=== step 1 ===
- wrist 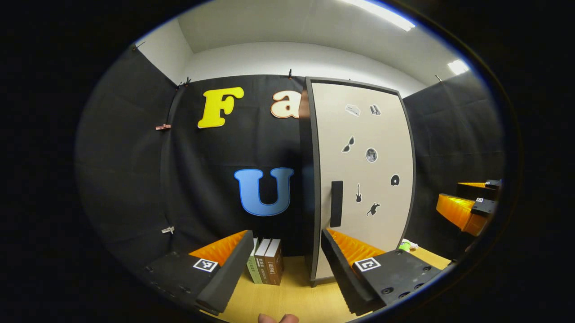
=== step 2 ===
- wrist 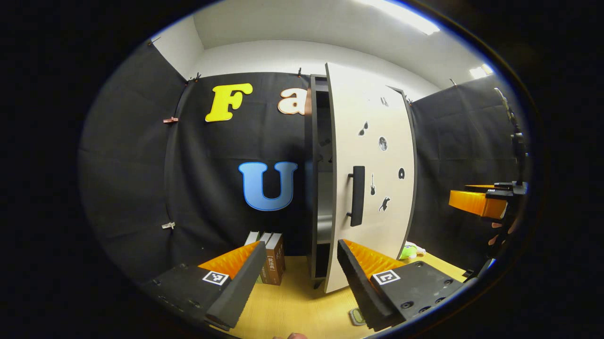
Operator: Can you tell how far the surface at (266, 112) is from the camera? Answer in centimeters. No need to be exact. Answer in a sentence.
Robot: In this image, the depth of the surface at (266, 112) is roughly 81 cm.
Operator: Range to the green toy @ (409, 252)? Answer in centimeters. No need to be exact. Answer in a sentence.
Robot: The depth of the green toy @ (409, 252) is 55 cm.
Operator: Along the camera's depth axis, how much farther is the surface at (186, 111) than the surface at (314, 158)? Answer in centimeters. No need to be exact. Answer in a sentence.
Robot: Along the optical axis, the surface at (186, 111) is offset behind the surface at (314, 158) by 25 cm.
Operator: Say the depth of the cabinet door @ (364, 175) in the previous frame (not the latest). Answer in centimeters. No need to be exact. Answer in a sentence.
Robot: Along the camera's viewing axis, the cabinet door @ (364, 175) in the previous frame (not the latest) is 36 cm out.
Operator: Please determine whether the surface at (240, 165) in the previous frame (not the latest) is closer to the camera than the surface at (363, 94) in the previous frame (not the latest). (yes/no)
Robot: no
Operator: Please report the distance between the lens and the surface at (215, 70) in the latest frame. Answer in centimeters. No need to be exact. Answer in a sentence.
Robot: Looking through the camera, the surface at (215, 70) in the latest frame is about 73 cm away.
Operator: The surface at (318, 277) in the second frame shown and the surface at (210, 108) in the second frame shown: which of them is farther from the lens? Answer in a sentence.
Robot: Of the pair the surface at (318, 277) in the second frame shown and the surface at (210, 108) in the second frame shown, the one farther out is the surface at (210, 108) in the second frame shown.
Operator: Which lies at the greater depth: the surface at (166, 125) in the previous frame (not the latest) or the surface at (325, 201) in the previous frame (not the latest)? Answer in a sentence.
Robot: Given the surface at (166, 125) in the previous frame (not the latest) and the surface at (325, 201) in the previous frame (not the latest), the farther one from the lens is the surface at (166, 125) in the previous frame (not the latest).
